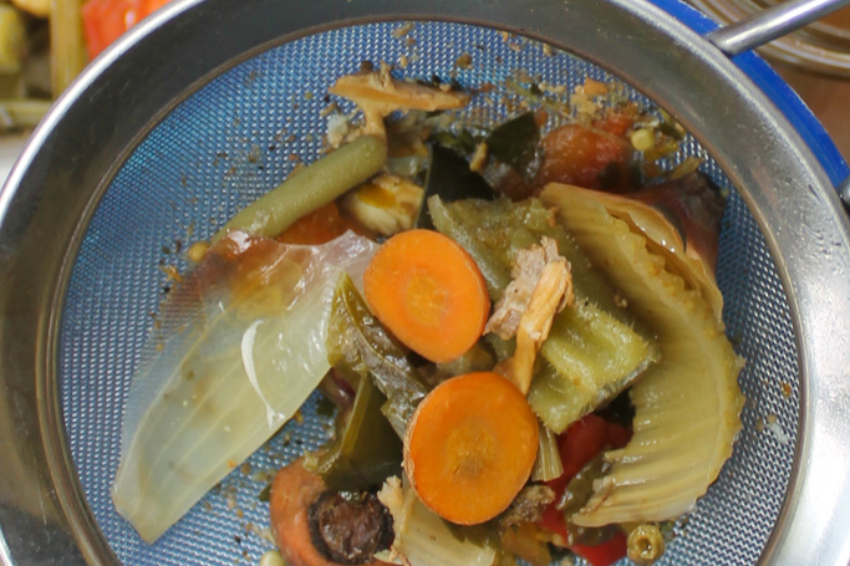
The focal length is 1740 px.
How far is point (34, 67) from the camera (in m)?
0.329
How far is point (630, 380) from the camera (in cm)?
27.3
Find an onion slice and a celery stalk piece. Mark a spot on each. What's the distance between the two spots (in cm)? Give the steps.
Onion slice: pixel (225, 370), depth ≈ 28.9 cm
Celery stalk piece: pixel (671, 383), depth ≈ 27.7 cm
Difference across the image ≈ 7.3 cm
Depth difference = 28.9 - 27.7 = 1.2 cm
Straight-line distance = √(difference across the image² + depth difference²) = √(7.3² + 1.2²) = 7.4 cm
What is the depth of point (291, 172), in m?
0.301
